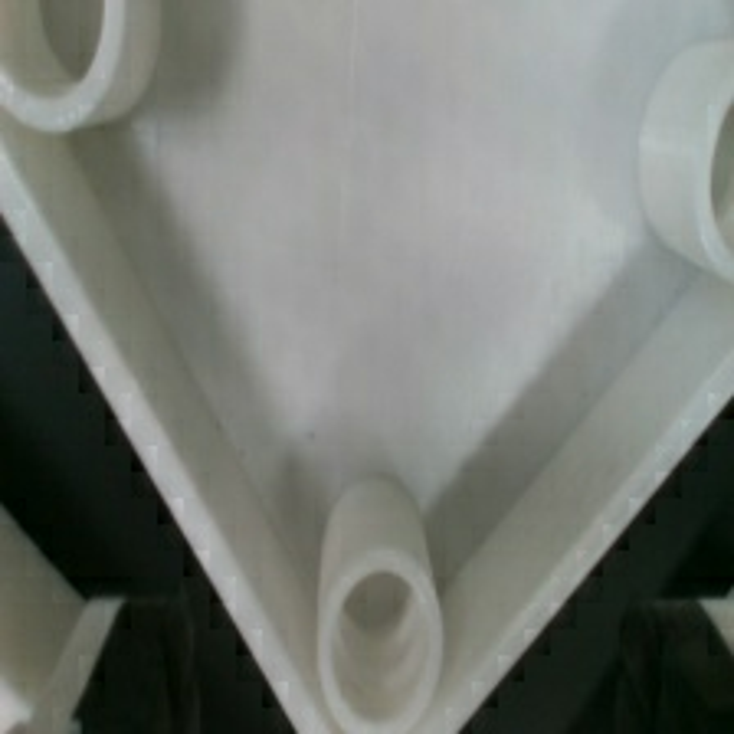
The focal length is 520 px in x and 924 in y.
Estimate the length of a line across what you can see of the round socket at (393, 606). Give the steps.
True span ≈ 3.3 cm
Edges: (319, 606), (437, 606)
Span in pixels = 437 - 319 = 118 px
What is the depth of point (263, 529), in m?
0.15
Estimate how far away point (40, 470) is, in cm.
14.7
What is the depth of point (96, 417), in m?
0.15
